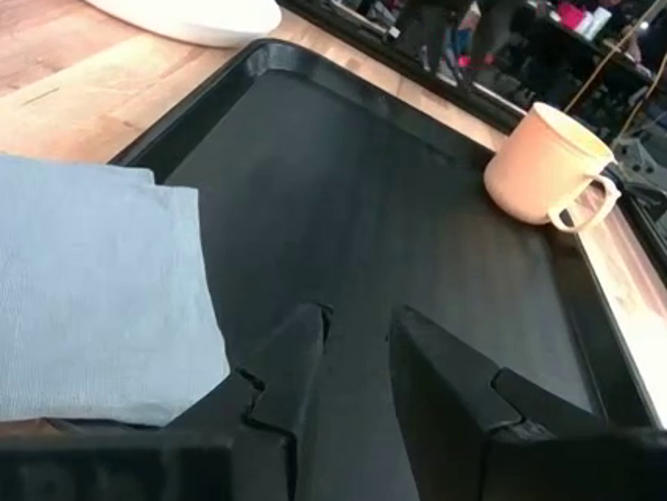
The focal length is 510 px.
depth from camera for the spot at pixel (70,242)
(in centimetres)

21.1 cm

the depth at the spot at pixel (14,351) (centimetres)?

16.8 cm

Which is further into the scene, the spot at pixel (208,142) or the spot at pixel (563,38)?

The spot at pixel (563,38)

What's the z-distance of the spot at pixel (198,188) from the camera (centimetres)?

30.0 cm

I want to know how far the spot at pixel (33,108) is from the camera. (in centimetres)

28.8 cm

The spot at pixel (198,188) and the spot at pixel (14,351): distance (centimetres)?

15.3 cm

